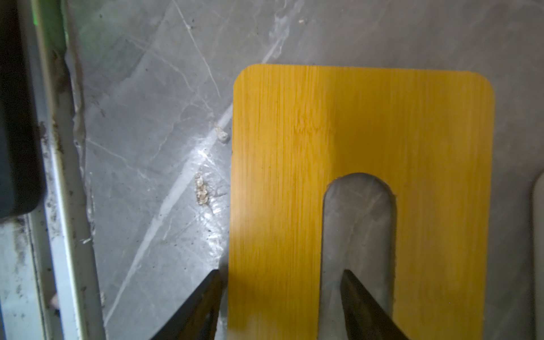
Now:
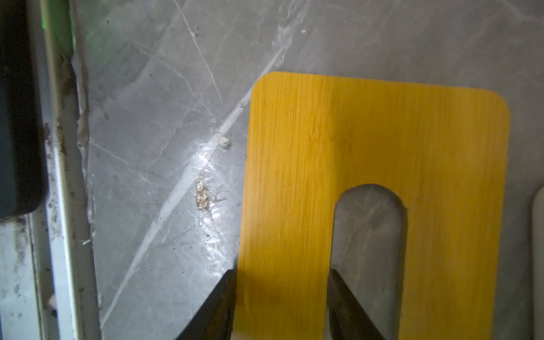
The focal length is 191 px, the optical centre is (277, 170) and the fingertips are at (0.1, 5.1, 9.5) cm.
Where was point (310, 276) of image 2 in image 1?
[301, 269]
